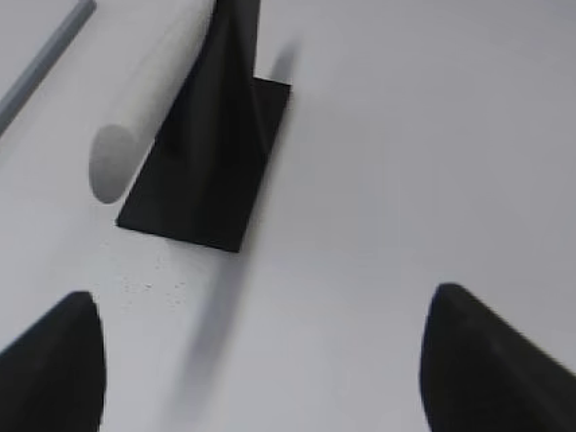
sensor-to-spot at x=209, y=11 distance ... 33.2 centimeters
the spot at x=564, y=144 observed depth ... 49.7 centimeters
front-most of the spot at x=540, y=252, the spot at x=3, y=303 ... the spot at x=3, y=303
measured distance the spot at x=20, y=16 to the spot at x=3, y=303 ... 25.5 centimeters
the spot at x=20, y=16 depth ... 51.3 centimeters
